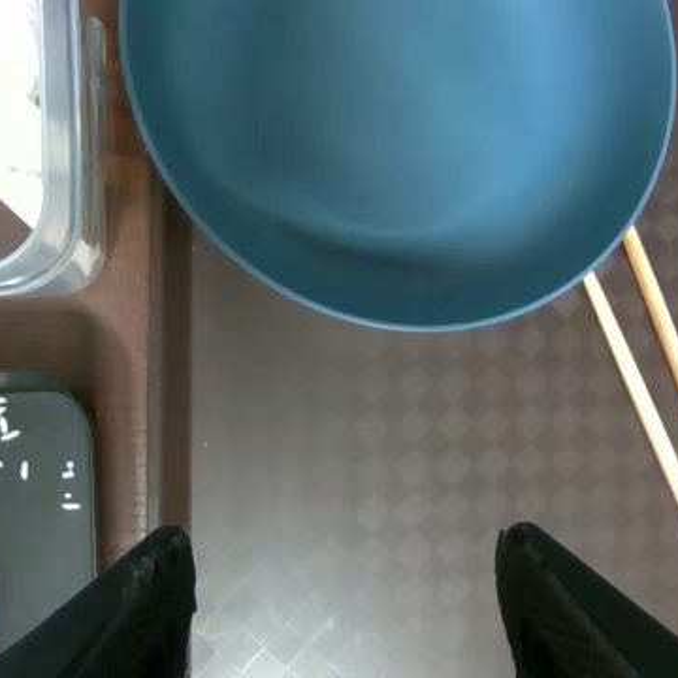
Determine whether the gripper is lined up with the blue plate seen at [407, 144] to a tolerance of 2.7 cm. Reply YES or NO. NO
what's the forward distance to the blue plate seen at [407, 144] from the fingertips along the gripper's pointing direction Estimated 20.0 cm.
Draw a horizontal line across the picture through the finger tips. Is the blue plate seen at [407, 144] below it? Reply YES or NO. NO.
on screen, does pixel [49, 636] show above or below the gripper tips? In the camera image, pixel [49, 636] is below the gripper tips.
